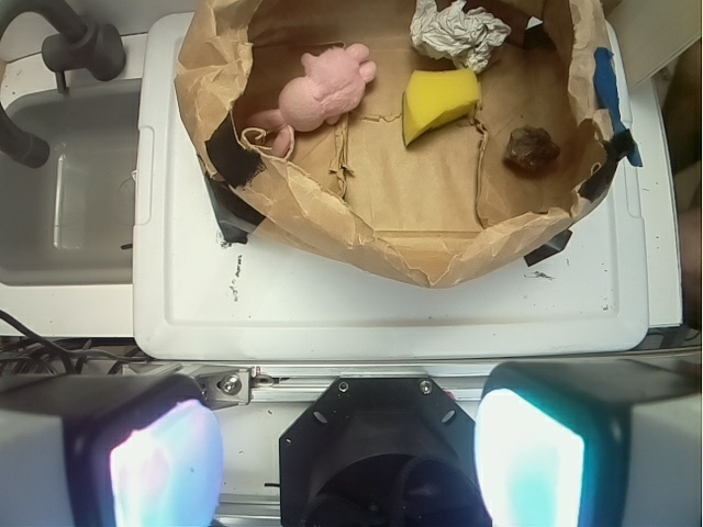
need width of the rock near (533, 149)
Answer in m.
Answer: Approximately 0.039 m.
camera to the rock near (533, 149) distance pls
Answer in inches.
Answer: Approximately 10.1 in.
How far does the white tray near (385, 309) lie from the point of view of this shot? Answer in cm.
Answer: Approximately 28.2 cm.
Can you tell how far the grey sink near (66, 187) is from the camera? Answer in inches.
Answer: Approximately 15.3 in.
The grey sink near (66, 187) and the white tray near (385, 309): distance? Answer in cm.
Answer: Approximately 37.8 cm.
